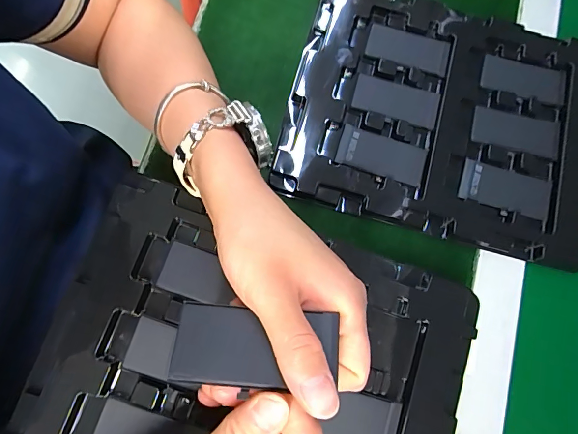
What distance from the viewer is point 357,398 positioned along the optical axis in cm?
25.6

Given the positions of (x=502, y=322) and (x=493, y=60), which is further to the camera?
(x=493, y=60)

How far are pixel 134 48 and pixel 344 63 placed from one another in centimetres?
17.9

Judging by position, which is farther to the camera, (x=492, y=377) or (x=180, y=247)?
(x=492, y=377)

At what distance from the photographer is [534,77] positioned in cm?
35.1

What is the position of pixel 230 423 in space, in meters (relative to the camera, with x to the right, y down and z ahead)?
(-0.026, 0.092, 0.170)

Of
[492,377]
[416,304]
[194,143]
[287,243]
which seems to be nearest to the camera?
[287,243]

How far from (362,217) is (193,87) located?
6.69 inches

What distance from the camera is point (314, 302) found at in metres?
0.186

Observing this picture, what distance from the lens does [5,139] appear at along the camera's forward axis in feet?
0.666

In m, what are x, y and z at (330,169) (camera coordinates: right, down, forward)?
(0.035, -0.041, 0.321)

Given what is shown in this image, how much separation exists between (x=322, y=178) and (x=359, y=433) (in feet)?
0.623

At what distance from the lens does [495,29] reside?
35.2 centimetres

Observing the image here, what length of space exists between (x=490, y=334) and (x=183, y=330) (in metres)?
0.257

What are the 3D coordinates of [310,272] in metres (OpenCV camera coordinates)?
(0.011, 0.027, 0.185)

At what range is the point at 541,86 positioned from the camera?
0.348 meters

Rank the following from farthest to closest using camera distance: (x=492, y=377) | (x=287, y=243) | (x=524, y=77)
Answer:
(x=524, y=77)
(x=492, y=377)
(x=287, y=243)

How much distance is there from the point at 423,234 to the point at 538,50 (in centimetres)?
21.2

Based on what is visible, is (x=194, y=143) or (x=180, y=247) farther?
(x=180, y=247)

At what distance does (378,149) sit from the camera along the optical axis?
333 millimetres

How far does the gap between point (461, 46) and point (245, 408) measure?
35.3cm

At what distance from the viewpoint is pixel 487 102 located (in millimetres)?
347

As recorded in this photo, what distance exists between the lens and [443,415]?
0.823ft
